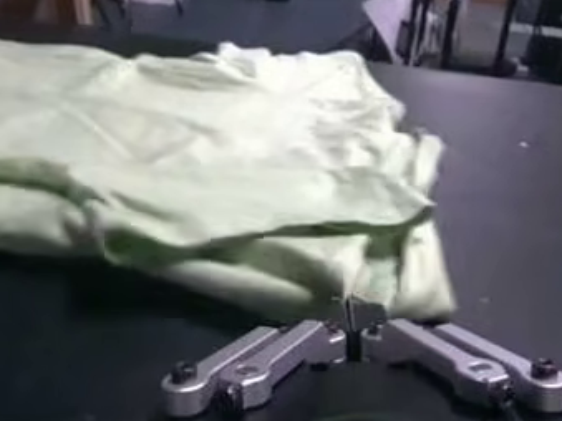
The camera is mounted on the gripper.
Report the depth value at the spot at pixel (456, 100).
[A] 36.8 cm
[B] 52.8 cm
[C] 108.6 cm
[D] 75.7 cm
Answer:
B
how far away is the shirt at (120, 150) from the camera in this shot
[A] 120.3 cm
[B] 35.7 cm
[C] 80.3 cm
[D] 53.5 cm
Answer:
B
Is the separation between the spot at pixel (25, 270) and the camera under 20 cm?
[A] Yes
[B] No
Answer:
B
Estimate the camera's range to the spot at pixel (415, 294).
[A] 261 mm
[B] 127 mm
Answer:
A
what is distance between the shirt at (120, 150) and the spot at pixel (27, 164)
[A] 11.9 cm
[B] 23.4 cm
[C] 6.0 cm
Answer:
C
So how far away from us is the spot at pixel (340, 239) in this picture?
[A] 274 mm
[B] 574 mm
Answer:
A
